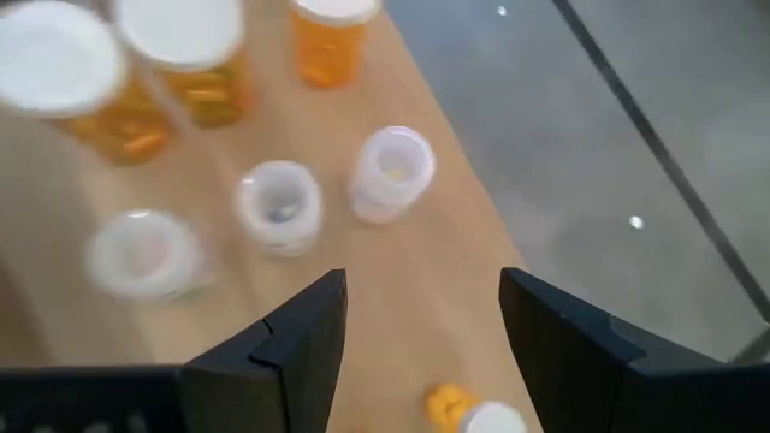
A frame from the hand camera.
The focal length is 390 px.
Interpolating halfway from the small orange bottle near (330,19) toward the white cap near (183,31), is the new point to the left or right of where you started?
left
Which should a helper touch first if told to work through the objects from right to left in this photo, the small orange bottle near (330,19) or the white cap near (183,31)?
the small orange bottle
